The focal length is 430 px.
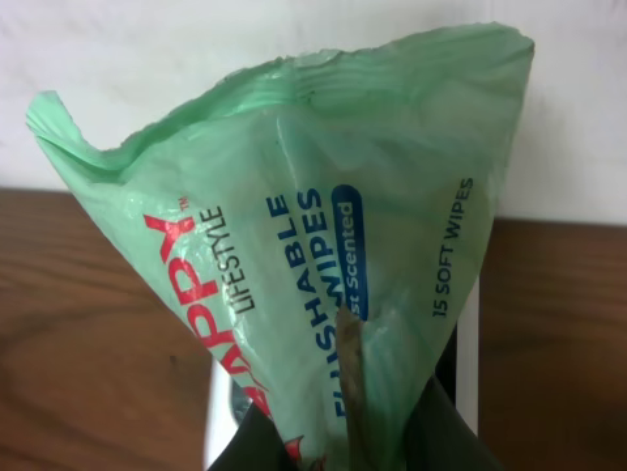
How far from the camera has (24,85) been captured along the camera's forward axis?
0.21 metres

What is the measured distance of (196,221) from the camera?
6.5cm

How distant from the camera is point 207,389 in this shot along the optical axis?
21.4cm

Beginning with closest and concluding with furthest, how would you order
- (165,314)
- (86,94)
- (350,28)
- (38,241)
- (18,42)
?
(350,28) → (18,42) → (86,94) → (165,314) → (38,241)

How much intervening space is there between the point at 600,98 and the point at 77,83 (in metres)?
0.23

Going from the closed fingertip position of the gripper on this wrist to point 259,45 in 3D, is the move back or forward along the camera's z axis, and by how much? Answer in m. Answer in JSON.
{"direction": "forward", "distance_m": 0.070}

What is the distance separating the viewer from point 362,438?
6.0cm

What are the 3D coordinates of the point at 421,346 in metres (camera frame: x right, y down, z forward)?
(0.016, 0.017, 0.063)

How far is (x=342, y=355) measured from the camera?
0.200 ft

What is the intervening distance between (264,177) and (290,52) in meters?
0.12

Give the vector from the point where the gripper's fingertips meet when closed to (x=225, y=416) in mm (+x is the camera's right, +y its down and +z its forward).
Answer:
(-33, 26, 47)

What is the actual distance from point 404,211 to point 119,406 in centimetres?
20.3

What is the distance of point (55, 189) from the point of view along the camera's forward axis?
0.941 feet

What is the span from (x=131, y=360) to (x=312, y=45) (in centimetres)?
17.9

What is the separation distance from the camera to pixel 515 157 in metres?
0.20

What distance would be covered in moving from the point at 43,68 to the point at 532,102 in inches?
8.41

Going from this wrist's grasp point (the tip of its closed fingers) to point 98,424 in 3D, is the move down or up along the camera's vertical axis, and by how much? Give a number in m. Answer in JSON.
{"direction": "down", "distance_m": 0.058}

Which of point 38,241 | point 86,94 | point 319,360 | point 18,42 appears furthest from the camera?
point 38,241

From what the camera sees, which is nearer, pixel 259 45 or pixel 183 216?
pixel 183 216

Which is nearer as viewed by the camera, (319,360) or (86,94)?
(319,360)

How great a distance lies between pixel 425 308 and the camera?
0.213 ft

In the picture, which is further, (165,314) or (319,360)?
(165,314)

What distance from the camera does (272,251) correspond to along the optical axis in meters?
0.06

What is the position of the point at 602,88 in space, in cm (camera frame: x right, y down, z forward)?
(11.2, -5.7, 15.7)

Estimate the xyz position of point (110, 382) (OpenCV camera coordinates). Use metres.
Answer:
(-0.103, 0.075, 0.220)

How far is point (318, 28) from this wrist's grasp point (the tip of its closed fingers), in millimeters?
125

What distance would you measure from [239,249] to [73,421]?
0.20m
